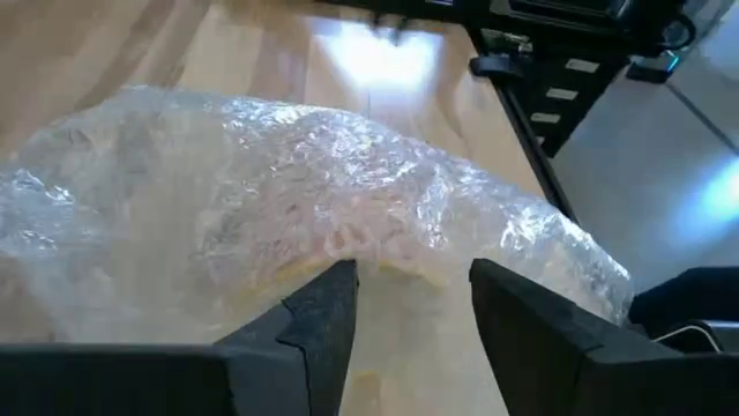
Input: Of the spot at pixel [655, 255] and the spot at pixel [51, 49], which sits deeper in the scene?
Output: I think the spot at pixel [655, 255].
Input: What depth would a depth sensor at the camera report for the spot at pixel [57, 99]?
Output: 25.9 cm, roughly.
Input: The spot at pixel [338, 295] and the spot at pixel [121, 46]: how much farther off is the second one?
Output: Around 23.2 cm deeper.
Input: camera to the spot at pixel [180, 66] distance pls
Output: It's about 31.0 cm away.
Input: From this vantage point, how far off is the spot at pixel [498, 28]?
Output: That's 42.8 cm.
